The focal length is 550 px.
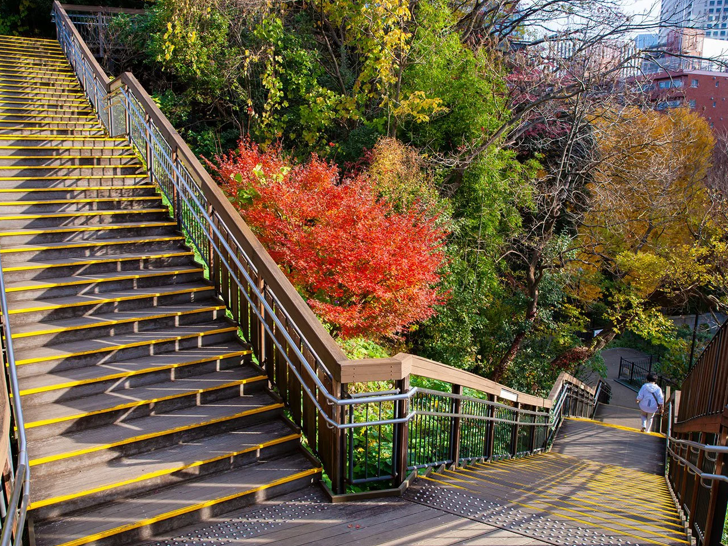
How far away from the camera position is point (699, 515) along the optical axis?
4.38m

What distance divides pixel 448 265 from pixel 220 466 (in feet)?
28.9

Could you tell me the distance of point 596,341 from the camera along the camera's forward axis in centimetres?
1742

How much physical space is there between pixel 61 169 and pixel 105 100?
7.40 ft

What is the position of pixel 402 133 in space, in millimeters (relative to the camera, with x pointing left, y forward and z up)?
(-996, 14091, 3580)

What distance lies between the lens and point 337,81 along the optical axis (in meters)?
15.3

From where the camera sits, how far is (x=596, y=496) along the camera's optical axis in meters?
5.20

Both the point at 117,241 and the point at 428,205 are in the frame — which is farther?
the point at 428,205

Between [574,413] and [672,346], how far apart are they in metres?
6.34

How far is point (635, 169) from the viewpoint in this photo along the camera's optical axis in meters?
16.7

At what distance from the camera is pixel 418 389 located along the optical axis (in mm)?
4446

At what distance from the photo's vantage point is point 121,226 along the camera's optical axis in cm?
686

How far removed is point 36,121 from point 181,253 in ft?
15.0

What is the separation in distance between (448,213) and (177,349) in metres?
8.53

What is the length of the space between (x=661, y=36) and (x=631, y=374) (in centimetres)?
1446

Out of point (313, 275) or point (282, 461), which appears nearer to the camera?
point (282, 461)

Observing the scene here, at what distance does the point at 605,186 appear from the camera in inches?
582

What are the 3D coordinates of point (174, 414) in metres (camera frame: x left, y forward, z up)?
(1.67, 4.78, -1.24)

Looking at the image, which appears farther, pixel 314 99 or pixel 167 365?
pixel 314 99

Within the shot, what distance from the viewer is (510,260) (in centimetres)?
1787

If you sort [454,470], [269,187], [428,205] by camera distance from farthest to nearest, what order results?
[428,205]
[269,187]
[454,470]

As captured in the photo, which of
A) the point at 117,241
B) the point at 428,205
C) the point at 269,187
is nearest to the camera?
the point at 117,241

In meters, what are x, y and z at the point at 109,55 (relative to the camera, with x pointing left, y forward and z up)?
(6.96, 14.85, 5.96)
